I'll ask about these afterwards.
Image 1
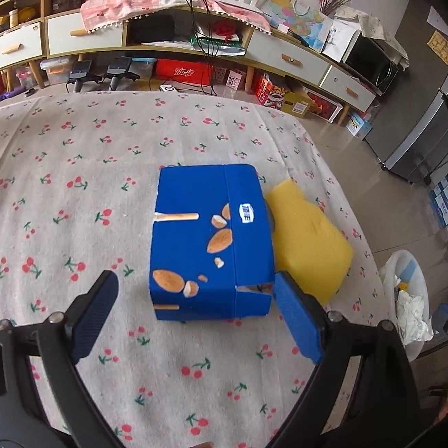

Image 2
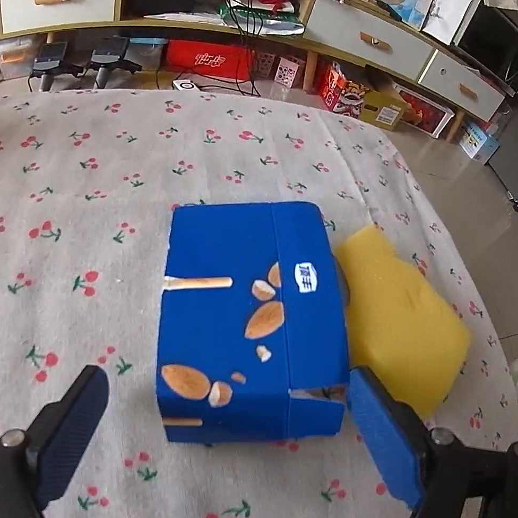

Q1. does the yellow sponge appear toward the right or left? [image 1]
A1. Right

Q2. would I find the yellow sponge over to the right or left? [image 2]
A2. Right

